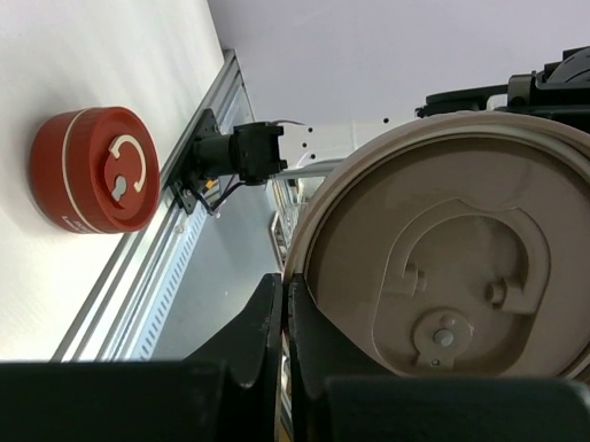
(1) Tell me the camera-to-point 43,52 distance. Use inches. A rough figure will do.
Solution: 16 inches
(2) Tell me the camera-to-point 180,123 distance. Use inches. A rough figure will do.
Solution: 26 inches
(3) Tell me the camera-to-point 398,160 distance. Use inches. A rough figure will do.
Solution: 5 inches
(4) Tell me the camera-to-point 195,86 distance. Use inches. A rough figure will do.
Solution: 28 inches
